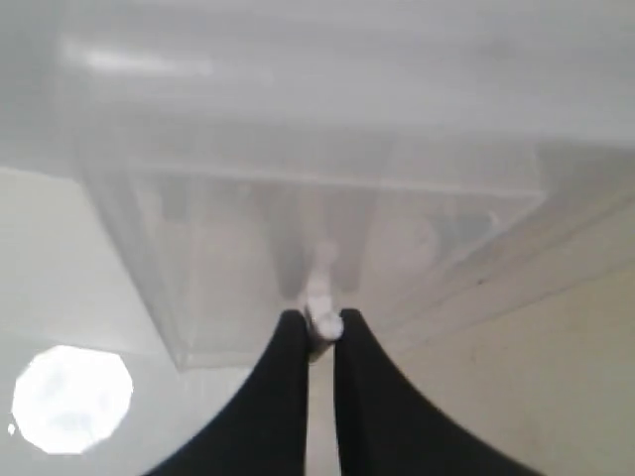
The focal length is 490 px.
Prompt: Is the spot at pixel (603, 405) nearer to the camera than the spot at pixel (336, 346), or the other way round?
Response: the spot at pixel (336, 346)

Prompt: Distance, the spot at pixel (364, 384) to the spot at pixel (603, 405)? In cm, please.
Response: approx. 19.3 centimetres

Prompt: What distance separates the spot at pixel (448, 368) from the camera? In cm, please.
Response: approx. 36.0 centimetres

Prompt: Estimate the true distance between the spot at pixel (589, 326) and the spot at pixel (336, 346). In cm, please.
Response: approx. 20.0 centimetres

